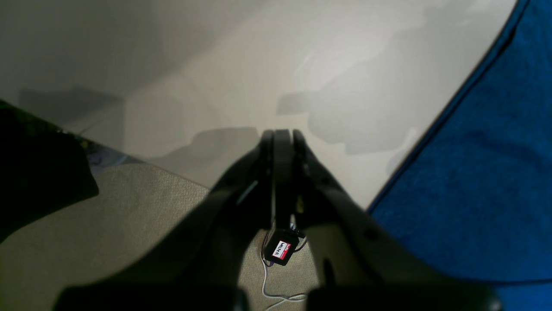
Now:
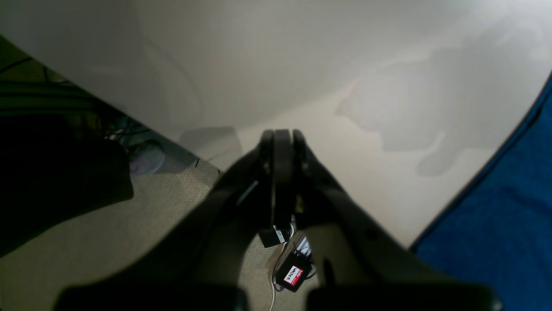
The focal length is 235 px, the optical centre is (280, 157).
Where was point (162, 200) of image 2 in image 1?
[136, 190]
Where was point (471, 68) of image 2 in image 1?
out of view
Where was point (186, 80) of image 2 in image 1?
[26, 21]
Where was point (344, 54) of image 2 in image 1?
out of view
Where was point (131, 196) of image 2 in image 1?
[97, 191]
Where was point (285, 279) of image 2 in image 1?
[274, 254]
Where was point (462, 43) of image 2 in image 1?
out of view
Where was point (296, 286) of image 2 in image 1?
[285, 259]
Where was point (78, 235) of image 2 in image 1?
[53, 236]
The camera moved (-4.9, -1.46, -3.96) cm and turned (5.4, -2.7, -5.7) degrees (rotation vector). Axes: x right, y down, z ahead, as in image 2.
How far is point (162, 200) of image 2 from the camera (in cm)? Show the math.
Match in image 1: (136, 190)
Lens distortion: small
Without the rotation = (136, 190) rotated by (-5.4, 2.7, 5.7) degrees = (145, 198)
Disparity in x = 145 - 162 = -17 px
Pixels from centre = 145 - 280 = -135 px
Depth = (focal length · move right - pixels from centre · move ahead) / disparity = (235 · (-4.9) - (-135) · (-3.96)) / (-17) = (-1151.5 - 534.6) / (-17) = -1686.1 / (-17) = 99.2 cm
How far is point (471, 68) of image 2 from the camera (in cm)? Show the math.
Match in image 1: out of view, so can't triangulate
Depth by eye ≈ 17.8 cm
